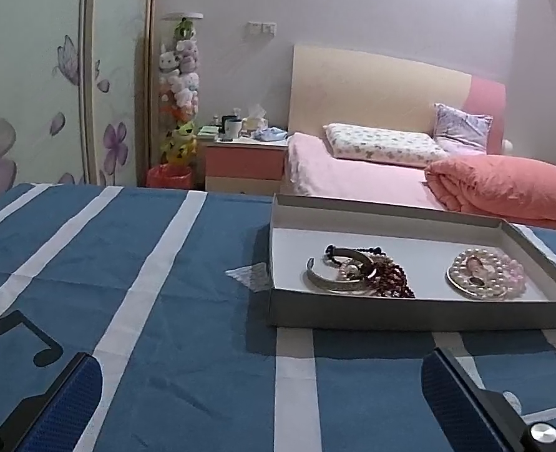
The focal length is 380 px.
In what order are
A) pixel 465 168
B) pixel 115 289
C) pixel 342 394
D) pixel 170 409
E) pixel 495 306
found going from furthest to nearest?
pixel 465 168 → pixel 115 289 → pixel 495 306 → pixel 342 394 → pixel 170 409

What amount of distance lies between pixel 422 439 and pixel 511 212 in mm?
1284

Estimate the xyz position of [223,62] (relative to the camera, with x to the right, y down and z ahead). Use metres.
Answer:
(-0.323, -0.989, 2.167)

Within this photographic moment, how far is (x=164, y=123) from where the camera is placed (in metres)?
2.150

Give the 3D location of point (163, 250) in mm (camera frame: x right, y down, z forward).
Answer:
(-116, 24, 381)

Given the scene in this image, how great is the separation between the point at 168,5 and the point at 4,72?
4.803 ft

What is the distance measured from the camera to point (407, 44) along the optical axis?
213.5 cm

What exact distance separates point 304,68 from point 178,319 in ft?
6.979

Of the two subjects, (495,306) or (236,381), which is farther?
(495,306)

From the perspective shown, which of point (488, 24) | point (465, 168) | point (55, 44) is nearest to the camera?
point (55, 44)

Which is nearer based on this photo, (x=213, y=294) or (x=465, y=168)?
(x=213, y=294)

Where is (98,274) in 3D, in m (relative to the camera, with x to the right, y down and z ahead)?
(-0.165, 0.044, 0.327)

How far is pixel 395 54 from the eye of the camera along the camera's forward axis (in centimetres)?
216.2

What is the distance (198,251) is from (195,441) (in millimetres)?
221

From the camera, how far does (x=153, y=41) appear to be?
202.5 cm

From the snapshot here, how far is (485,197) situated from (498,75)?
1.576 m

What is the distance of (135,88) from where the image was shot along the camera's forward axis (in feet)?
6.435

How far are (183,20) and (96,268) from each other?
203.2cm

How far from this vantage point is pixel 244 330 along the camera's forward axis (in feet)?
0.923

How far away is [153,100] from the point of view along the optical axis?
7.177 ft

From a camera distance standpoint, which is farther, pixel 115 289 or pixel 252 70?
pixel 252 70

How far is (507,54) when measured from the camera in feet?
7.007

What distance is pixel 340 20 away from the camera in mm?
2082
